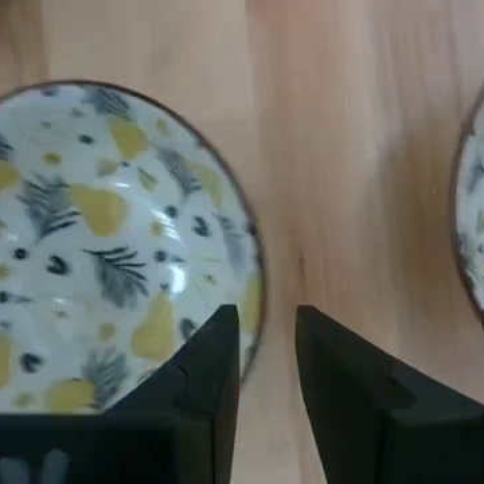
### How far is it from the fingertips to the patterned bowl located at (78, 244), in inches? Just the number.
3.9

